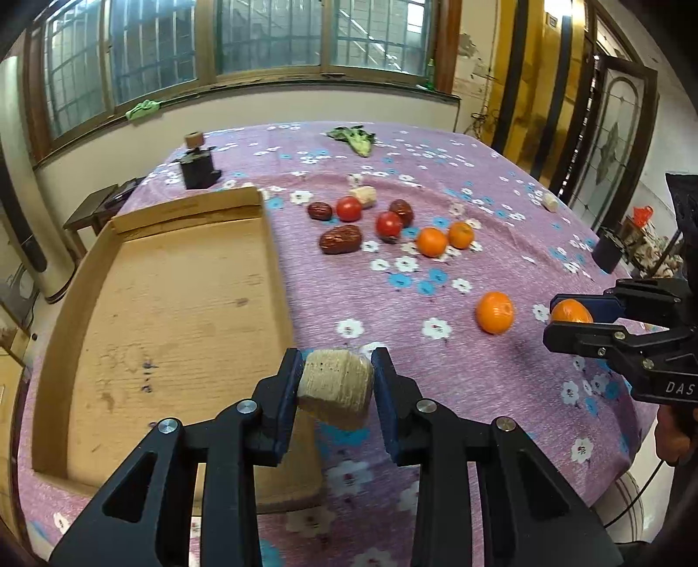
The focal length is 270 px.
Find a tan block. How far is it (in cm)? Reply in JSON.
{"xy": [335, 390], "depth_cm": 9.2}
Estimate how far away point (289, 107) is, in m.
1.129
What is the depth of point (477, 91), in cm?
112.5
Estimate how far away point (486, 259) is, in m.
0.279
